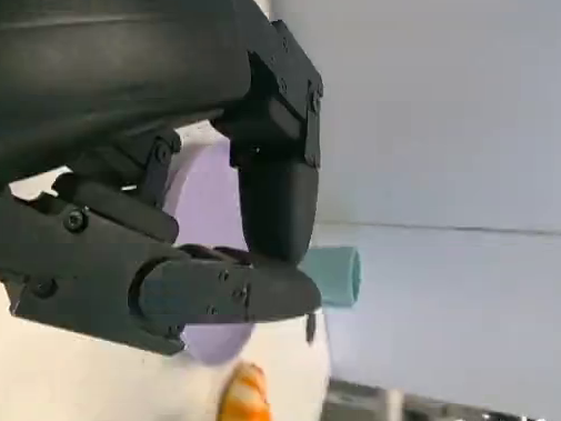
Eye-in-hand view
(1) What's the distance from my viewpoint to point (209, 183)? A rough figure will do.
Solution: 42 cm.
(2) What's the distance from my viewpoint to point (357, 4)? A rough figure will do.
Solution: 55 cm.
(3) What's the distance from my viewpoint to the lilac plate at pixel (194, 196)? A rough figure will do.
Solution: 39 cm.
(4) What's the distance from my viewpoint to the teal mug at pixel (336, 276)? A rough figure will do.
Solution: 58 cm.
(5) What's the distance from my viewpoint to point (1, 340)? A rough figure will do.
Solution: 22 cm.
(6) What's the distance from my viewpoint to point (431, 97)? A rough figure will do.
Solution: 57 cm.
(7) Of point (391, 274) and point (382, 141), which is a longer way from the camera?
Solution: Point (391, 274).
